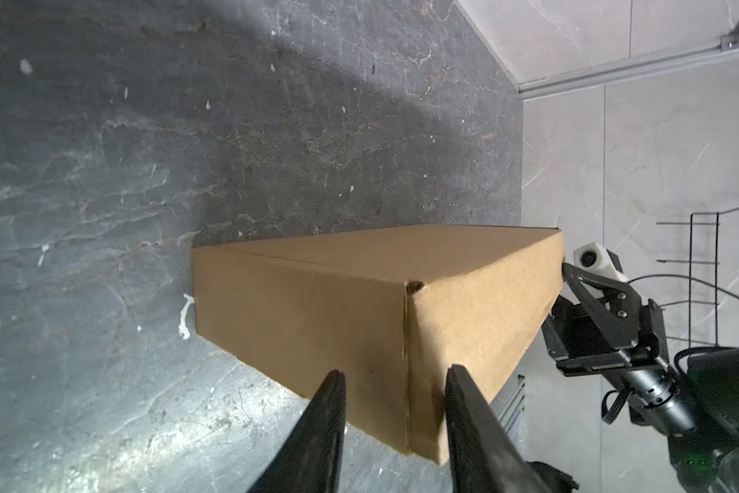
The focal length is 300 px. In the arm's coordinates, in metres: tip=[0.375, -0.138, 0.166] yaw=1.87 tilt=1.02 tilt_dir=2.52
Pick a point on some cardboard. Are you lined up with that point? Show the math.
Cardboard: at (380, 304)
Spot straight below the gripper: (393, 389)
Offset right in the picture ≈ -0.007 m
Offset up in the picture ≈ 0.025 m
Picture right, in the arm's axes = (cos(yaw), sin(yaw)) = (cos(1.87), sin(1.87)) = (-0.295, 0.956)
Picture up, in the arm's axes = (-sin(yaw), cos(yaw)) = (-0.956, -0.295)
Move = offset right × picture right + offset up × picture up = -0.007 × (-0.295, 0.956) + 0.025 × (-0.956, -0.295) = (-0.022, -0.014) m
Goal = tip + move = (0.375, -0.138) + (-0.022, -0.014) = (0.353, -0.152) m
Length of the move = √((-0.022)² + (-0.014)²) = 0.026 m
Lined up (within 0.02 m)? 0.026 ≥ 0.02, so no
